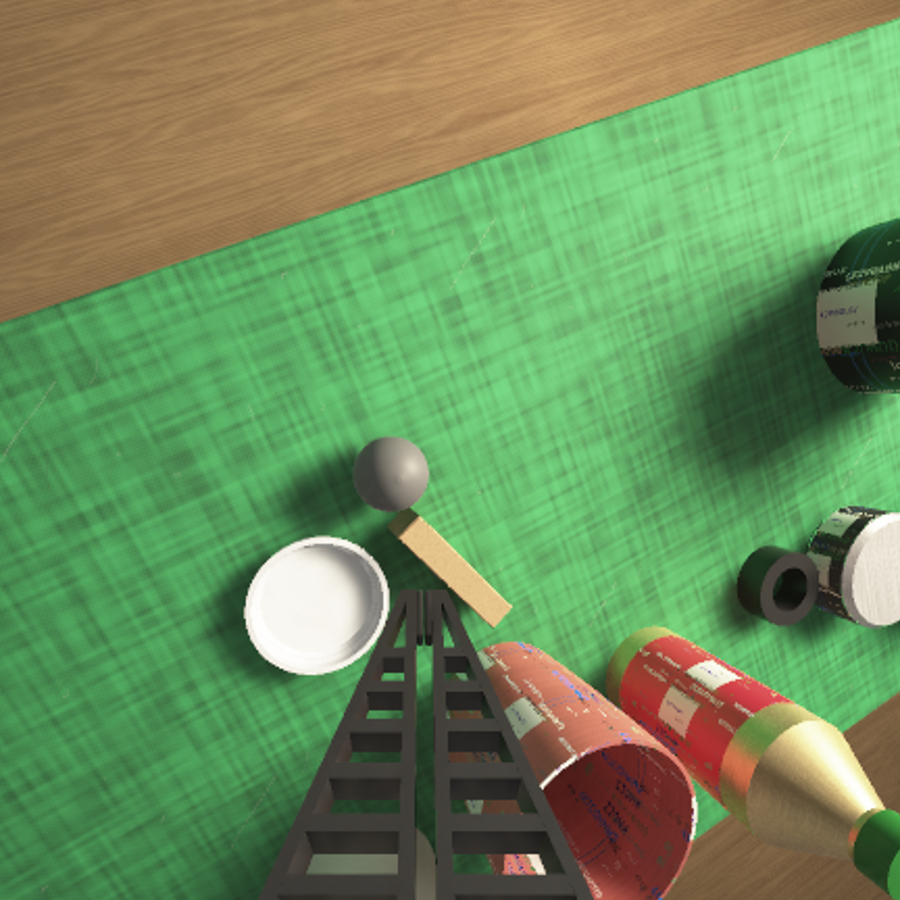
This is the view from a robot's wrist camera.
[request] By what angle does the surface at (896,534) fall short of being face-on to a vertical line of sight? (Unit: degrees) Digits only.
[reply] 0
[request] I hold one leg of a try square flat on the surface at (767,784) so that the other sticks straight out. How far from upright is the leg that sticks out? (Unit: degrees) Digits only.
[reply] 56
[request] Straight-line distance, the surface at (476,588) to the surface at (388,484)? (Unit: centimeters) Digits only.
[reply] 8
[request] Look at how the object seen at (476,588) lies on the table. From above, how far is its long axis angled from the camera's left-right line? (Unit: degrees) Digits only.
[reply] 46
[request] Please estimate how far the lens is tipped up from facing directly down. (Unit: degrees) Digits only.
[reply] 20
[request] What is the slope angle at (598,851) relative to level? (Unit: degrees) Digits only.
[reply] 88
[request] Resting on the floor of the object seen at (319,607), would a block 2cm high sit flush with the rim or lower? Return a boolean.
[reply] false
